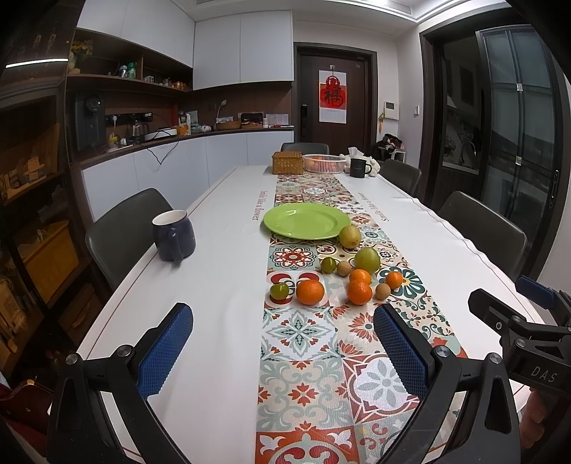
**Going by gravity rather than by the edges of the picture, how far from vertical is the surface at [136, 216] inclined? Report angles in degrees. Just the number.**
35

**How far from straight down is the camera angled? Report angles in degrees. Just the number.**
63

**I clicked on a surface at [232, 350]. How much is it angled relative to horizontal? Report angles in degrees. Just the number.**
0

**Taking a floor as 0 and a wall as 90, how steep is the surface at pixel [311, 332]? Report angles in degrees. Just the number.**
0

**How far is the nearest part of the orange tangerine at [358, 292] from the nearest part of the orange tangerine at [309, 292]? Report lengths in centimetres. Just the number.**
3.5

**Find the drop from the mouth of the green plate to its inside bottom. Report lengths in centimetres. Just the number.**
1.6

